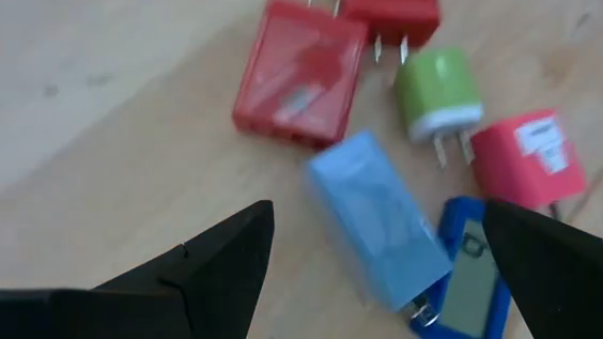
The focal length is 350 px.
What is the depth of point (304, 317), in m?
0.147
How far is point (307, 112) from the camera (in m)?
0.135
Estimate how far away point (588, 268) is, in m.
0.066
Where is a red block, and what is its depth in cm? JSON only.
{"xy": [293, 103], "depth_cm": 13.5}
